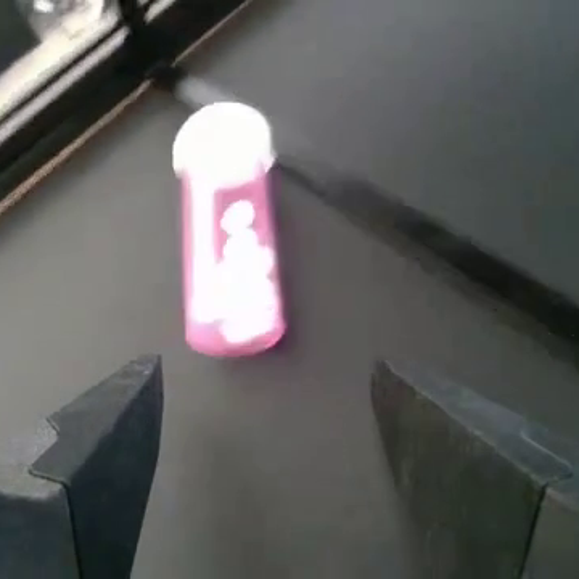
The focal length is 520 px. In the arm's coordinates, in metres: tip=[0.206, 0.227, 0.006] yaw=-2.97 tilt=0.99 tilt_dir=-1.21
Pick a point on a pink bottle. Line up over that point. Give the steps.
Pink bottle: at (227, 229)
Going straight down, the gripper lands at: (278, 409)
Gap right in the picture ≈ -0.005 m
Gap up in the picture ≈ 0.040 m
Picture right, in the arm's axes = (cos(yaw), sin(yaw)) = (cos(-2.97), sin(-2.97)) = (-0.985, -0.171)
Picture up, in the arm's axes = (-sin(yaw), cos(yaw)) = (0.171, -0.985)
Move = gap right × picture right + gap up × picture up = -0.005 × (-0.985, -0.171) + 0.040 × (0.171, -0.985) = (0.012, -0.039) m
New position = tip + move = (0.206, 0.227) + (0.012, -0.039) = (0.218, 0.188) m
Length of the move = √(0.012² + (-0.039)²) = 0.041 m
Lined up to begin with (within 0.02 m)? 0.041 ≥ 0.02, so no
